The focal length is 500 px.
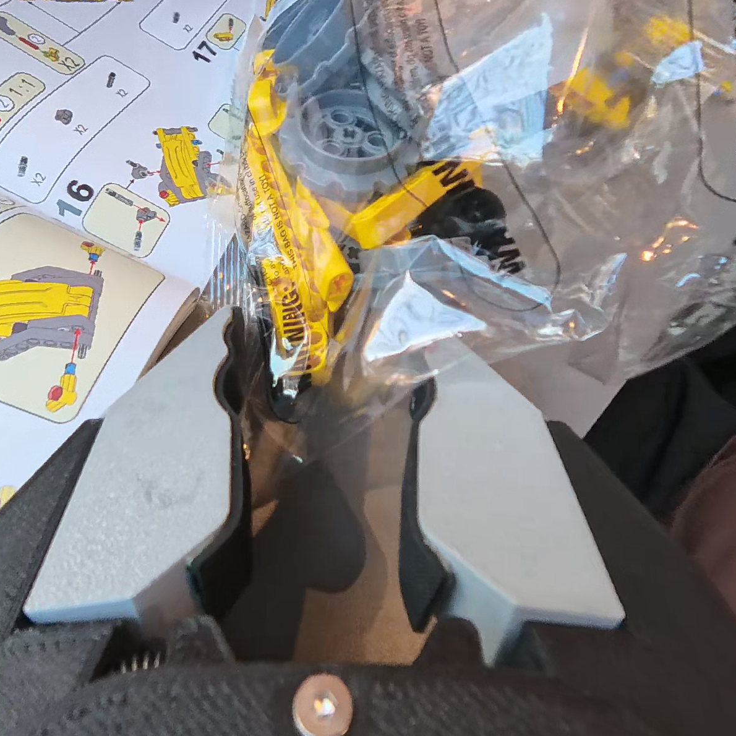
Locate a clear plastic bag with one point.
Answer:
(537, 86)

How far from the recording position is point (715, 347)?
31.95 inches

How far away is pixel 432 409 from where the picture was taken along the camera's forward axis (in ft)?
0.321

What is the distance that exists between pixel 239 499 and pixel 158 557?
0.014 m

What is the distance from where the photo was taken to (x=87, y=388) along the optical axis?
10.8 centimetres

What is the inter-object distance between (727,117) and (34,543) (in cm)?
14.7

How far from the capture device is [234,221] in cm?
13.3

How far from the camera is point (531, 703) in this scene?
0.172 ft

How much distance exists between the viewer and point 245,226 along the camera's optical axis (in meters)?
0.126

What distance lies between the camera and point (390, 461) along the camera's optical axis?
0.164 meters

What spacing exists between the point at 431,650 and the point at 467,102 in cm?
10.5

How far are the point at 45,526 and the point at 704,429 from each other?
1.248ft

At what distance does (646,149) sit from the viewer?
0.357 ft

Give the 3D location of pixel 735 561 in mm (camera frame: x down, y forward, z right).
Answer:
(99, 276, 187)

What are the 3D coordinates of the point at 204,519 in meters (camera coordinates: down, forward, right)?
(0.022, 0.072, -0.025)
